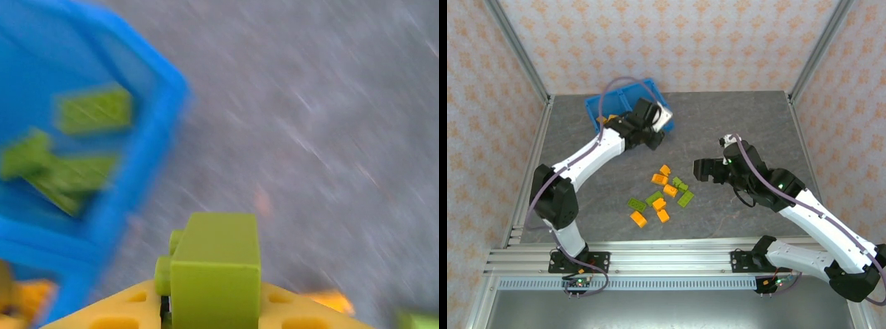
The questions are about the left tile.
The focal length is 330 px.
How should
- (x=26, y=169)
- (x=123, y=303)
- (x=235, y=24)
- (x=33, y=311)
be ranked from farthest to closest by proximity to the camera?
(x=235, y=24), (x=26, y=169), (x=33, y=311), (x=123, y=303)

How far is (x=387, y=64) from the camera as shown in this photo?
291 mm

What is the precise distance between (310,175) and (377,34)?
143mm

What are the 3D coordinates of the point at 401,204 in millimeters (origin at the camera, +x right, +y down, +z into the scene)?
(142, 32, 260)

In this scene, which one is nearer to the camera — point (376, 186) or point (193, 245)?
point (193, 245)

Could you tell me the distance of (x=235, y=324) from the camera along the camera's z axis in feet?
0.228

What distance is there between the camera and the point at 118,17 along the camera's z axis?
0.676 ft

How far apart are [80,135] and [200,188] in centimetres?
12.8

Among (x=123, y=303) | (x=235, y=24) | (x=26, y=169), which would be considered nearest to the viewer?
(x=123, y=303)

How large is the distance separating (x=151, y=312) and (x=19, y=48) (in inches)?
14.28

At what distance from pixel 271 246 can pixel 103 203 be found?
135mm

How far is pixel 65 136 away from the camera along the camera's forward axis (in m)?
0.309

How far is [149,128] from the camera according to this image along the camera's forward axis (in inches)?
9.53

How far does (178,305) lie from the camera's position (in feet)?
0.227

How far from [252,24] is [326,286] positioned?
0.798ft

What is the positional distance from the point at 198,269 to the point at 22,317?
0.844 feet

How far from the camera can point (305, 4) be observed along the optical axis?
12.49 inches

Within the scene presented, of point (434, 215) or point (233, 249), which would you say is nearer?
point (233, 249)

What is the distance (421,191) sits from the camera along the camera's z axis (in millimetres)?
261

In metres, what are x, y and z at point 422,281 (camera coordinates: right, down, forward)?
(0.151, 0.087, 0.244)

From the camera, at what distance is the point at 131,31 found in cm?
21.3

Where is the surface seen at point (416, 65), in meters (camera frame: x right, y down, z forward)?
(0.168, -0.084, 0.288)

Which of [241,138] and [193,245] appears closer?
[193,245]
